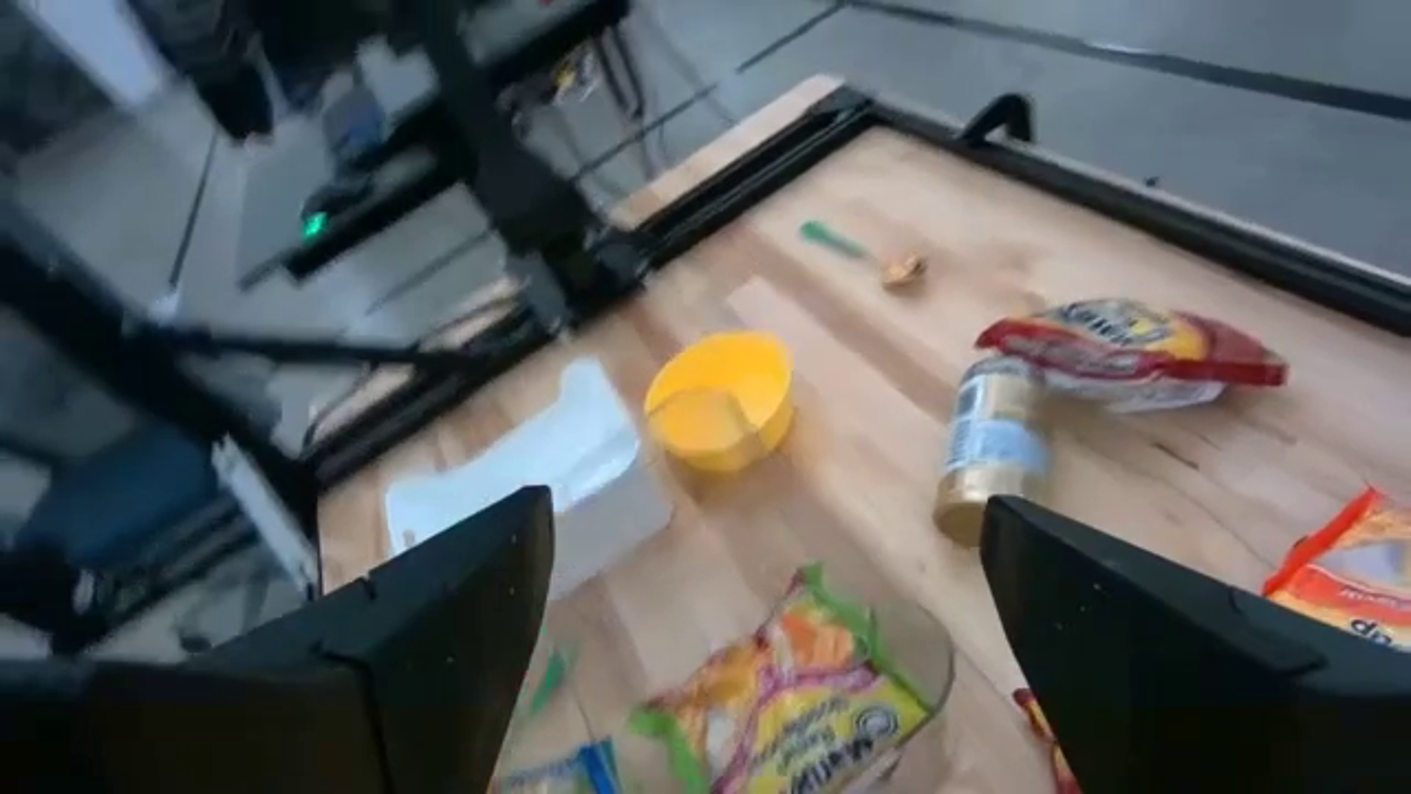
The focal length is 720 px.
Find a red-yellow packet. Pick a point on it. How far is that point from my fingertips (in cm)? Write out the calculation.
Where the fingertips would meet: at (775, 521), depth ~ 10.9 cm
Red-yellow packet: at (1138, 356), depth ~ 39.8 cm
Forward = object depth - fingertip depth = 39.8 - 10.9 = 28.9 cm
Right of the fingertips ~ 23.2 cm
Down from the fingertips ~ -4.3 cm
Total distance = sqrt(forward**2 + right**2 + down**2) = sqrt(28.9**2 + 23.2**2 + (-4.3)**2) = 37.3 cm
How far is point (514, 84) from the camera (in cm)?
108.8
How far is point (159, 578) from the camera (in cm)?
72.7
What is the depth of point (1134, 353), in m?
0.40
